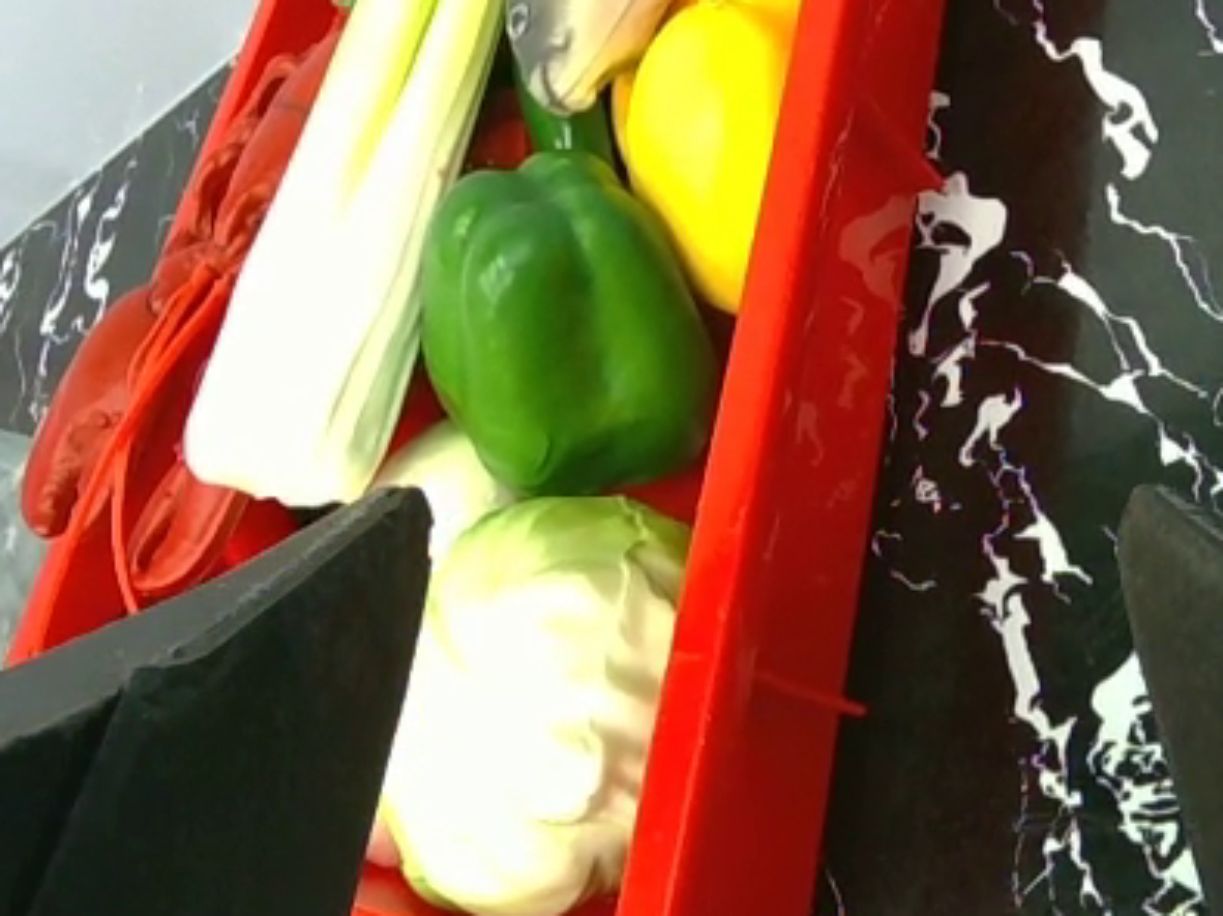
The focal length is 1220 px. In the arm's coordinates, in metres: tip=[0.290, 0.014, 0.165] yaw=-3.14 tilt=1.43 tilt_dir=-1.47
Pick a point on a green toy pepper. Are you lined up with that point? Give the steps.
Green toy pepper: at (569, 355)
Where the gripper would land if it went straight down: (1176, 749)
Gap right in the image ~ -0.113 m
Gap up in the image ~ 0.097 m
Image right, in the arm's axes = (cos(yaw), sin(yaw)) = (cos(-3.14), sin(-3.14)) = (-1.000, -0.002)
Image up, in the arm's axes = (-sin(yaw), cos(yaw)) = (0.002, -1.000)
Move = gap right * image right + gap up * image up = -0.113 * (-1.000, -0.002) + 0.097 * (0.002, -1.000) = (0.113, -0.097) m
New position = tip + move = (0.290, 0.014) + (0.113, -0.097) = (0.403, -0.083) m
Distance to move = sqrt(0.113**2 + (-0.097)**2) = 0.149 m
Lined up (within 0.02 m)? 0.149 >= 0.02, so no
